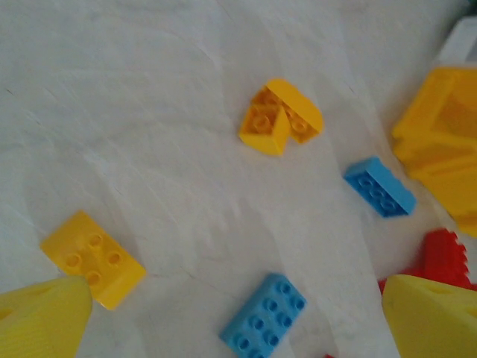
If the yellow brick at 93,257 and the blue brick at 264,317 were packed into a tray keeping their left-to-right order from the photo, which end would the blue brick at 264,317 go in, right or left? right
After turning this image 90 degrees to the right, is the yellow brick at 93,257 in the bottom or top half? top
